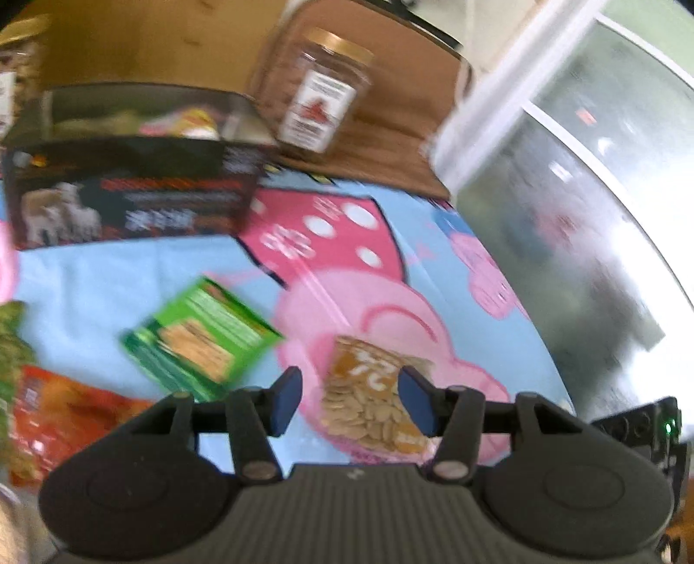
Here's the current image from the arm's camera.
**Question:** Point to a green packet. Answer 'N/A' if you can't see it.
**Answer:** [202, 343]

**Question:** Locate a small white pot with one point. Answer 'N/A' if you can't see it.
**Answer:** N/A

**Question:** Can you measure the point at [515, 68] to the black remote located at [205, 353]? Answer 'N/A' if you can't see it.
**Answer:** N/A

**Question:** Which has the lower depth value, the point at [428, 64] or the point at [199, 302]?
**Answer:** the point at [199, 302]

